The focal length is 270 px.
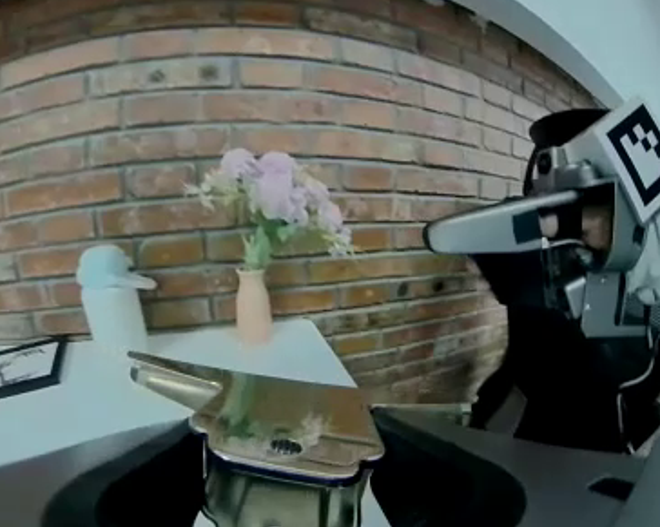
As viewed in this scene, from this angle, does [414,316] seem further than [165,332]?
Yes

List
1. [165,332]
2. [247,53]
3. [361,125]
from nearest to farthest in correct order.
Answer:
[247,53], [165,332], [361,125]

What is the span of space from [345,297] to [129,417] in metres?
0.431

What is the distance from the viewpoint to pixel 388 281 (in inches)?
23.34

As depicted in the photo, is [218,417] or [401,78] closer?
[218,417]

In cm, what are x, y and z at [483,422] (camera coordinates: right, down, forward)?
(39.0, 38.0, 58.4)

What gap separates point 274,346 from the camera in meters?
0.426

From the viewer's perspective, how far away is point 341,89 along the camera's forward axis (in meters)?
0.459

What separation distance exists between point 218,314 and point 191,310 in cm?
5.1

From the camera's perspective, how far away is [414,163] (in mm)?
548

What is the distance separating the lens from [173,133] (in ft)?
1.223

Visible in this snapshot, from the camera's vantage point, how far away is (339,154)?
48.6 cm

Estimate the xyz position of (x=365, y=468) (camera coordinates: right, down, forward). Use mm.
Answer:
(11, 55, 63)

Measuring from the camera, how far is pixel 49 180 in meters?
0.304

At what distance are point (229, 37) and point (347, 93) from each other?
0.224m

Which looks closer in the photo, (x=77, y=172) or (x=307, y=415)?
(x=307, y=415)

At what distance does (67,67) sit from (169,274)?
15.93 inches

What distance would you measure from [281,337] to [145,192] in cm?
33.6

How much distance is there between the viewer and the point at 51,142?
0.292 metres

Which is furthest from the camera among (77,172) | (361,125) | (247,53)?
(361,125)

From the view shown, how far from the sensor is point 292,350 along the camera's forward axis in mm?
421

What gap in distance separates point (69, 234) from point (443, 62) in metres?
0.802

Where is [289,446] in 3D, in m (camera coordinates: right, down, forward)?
(-0.010, 0.050, 0.064)
